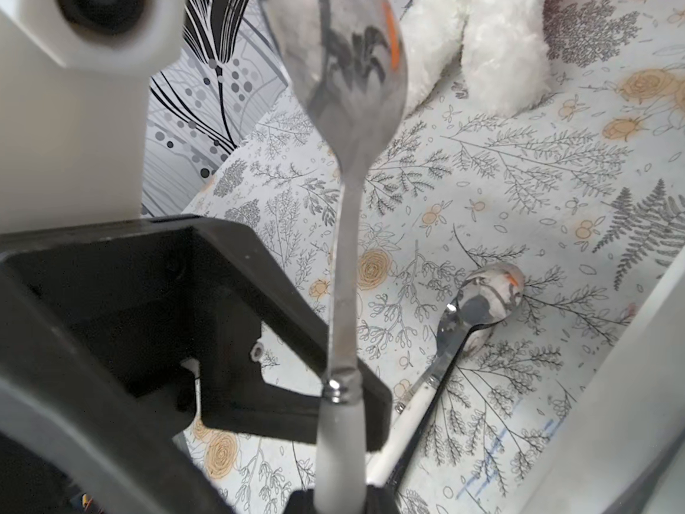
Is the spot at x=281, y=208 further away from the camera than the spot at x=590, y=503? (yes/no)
Yes
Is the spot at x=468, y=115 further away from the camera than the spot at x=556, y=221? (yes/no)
Yes
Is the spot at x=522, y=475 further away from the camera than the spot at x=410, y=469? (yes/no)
No
